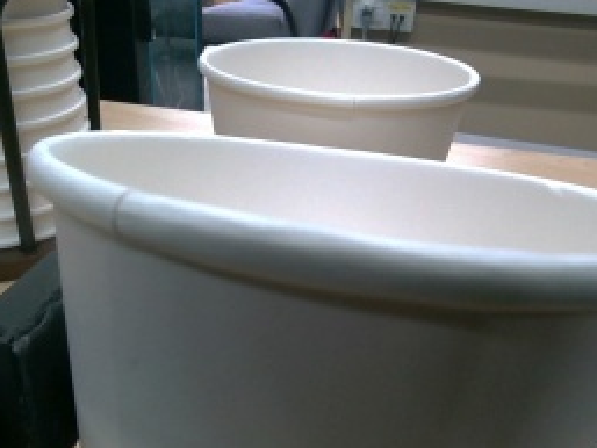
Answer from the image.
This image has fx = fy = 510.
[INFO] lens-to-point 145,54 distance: 154.5 cm
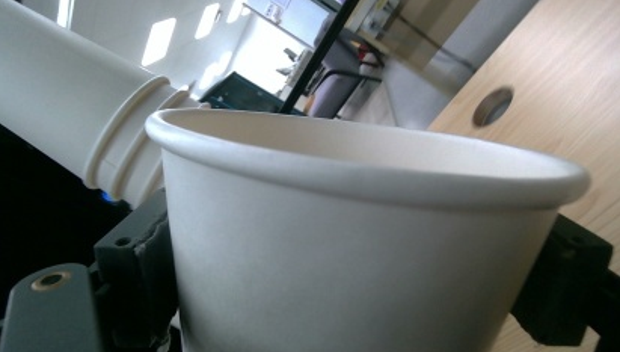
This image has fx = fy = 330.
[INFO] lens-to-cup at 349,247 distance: 4.7 cm
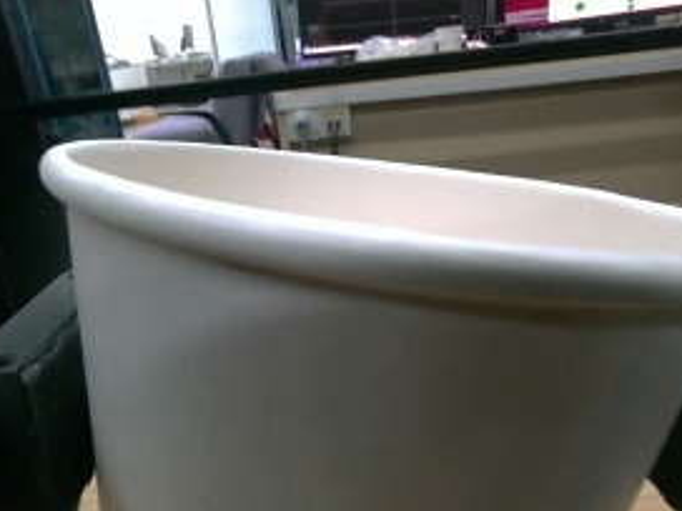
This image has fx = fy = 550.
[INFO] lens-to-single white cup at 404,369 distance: 4.7 cm
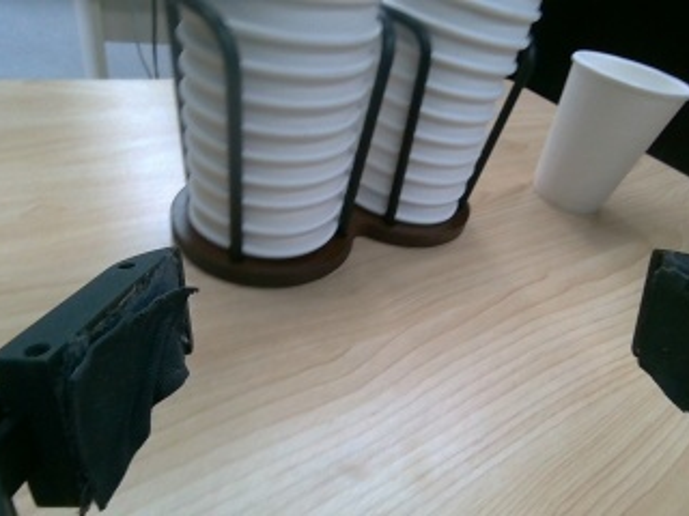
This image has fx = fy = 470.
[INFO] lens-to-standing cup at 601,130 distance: 33.6 cm
